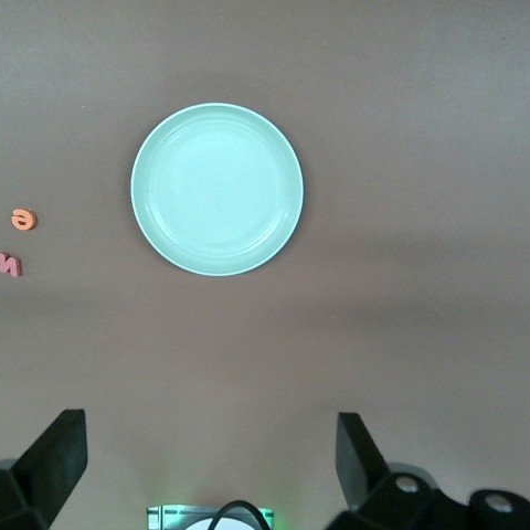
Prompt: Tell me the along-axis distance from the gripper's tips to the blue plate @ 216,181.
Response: 36 cm

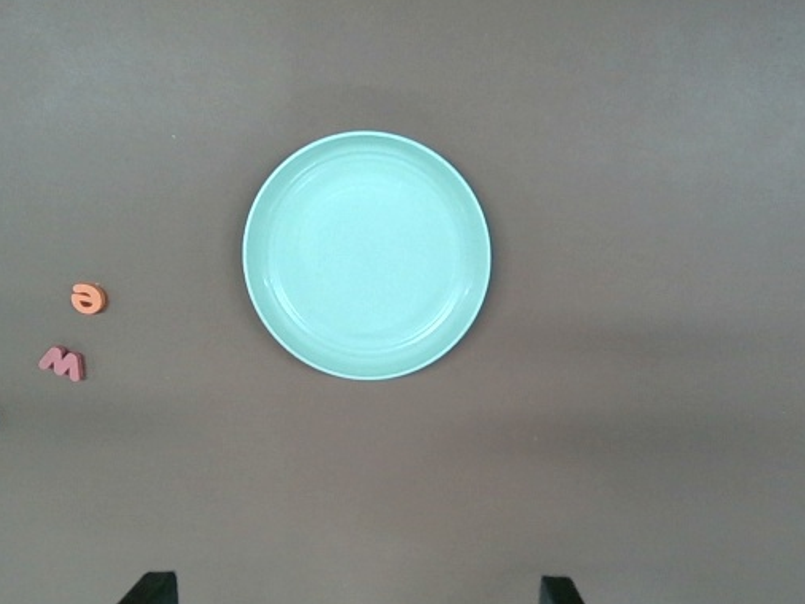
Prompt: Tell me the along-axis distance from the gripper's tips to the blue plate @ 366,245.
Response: 36 cm

